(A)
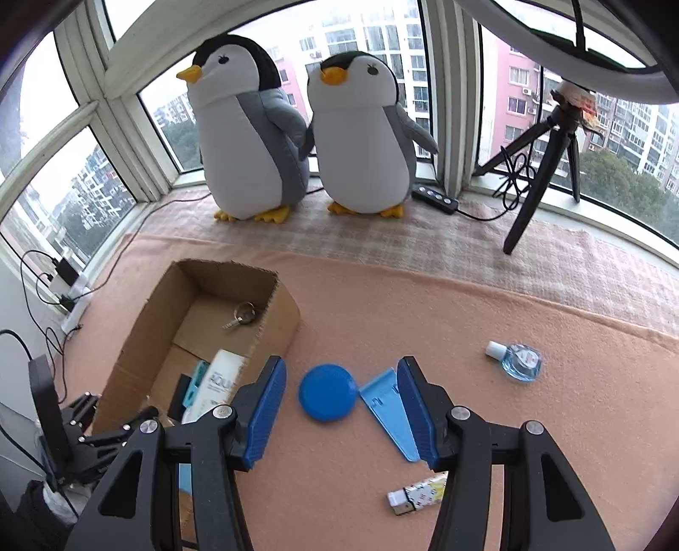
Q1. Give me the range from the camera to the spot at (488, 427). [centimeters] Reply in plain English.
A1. The camera's distance to the spot at (488, 427) comes out to 6.5 cm.

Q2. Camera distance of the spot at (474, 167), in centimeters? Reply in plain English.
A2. The image puts the spot at (474, 167) at a depth of 31.6 cm.

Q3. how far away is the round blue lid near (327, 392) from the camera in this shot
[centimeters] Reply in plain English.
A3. The round blue lid near (327, 392) is at a depth of 20.8 cm.

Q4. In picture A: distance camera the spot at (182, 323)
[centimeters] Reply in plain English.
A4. From where the picture was taken, the spot at (182, 323) is about 29.1 cm away.

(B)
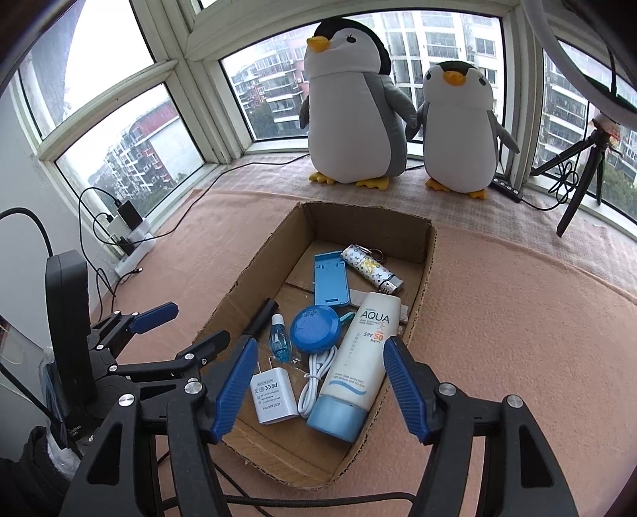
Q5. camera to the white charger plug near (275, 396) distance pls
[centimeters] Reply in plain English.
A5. The white charger plug near (275, 396) has a depth from the camera of 19.6 cm.

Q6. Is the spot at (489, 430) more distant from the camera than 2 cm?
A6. Yes.

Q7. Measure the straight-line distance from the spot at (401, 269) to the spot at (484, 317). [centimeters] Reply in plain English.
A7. The vector from the spot at (401, 269) to the spot at (484, 317) has a length of 11.1 cm.

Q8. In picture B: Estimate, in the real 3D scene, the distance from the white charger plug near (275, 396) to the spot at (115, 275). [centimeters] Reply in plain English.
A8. A string stretched from the white charger plug near (275, 396) to the spot at (115, 275) would measure 50.2 cm.

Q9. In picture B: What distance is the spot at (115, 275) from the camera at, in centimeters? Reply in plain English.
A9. In camera coordinates, the spot at (115, 275) has a depth of 42.4 cm.

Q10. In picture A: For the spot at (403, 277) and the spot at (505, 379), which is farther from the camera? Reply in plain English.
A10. As for the spot at (403, 277) and the spot at (505, 379), the farther away is the spot at (403, 277).

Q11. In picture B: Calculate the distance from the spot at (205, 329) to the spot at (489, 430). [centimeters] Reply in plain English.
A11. The spot at (205, 329) and the spot at (489, 430) are 23.5 cm apart.

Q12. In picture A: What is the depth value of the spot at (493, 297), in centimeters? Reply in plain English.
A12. Measured from the camera, the spot at (493, 297) is 23.8 cm away.

